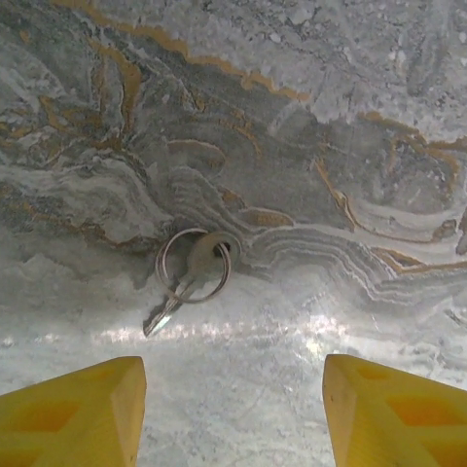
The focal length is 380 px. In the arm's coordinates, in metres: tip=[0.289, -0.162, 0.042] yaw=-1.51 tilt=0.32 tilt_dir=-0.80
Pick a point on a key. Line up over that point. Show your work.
Key: pixel (206, 265)
Spot straight below the gripper: (211, 324)
Error right in the image: about -0.001 m
Error up in the image: about 0.019 m
Image right, in the arm's axes = (cos(yaw), sin(yaw)) = (cos(-1.51), sin(-1.51)) = (0.061, -0.998)
Image up, in the arm's axes = (-sin(yaw), cos(yaw)) = (0.998, 0.061)
Move = error right * image right + error up * image up = -0.001 * (0.061, -0.998) + 0.019 * (0.998, 0.061) = (0.019, 0.002) m
Goal = tip + move = (0.289, -0.162) + (0.019, 0.002) = (0.308, -0.160) m
Length of the move = sqrt(0.019^2 + 0.002^2) = 0.019 m
Lined up to begin with (within 0.02 m)? 0.019 < 0.02, so yes
